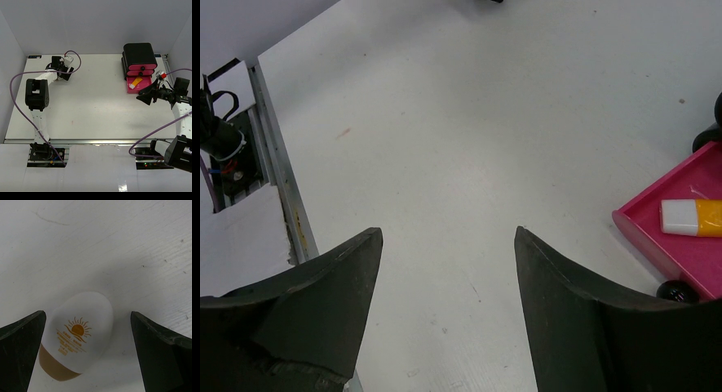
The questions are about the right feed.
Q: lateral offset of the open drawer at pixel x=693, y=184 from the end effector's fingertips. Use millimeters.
From here, 236 mm to the right.
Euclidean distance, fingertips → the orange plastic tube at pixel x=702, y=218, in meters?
The fingertips are 0.259 m from the orange plastic tube at pixel x=702, y=218.
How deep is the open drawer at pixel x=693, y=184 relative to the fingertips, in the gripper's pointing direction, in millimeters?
Approx. 131 mm.
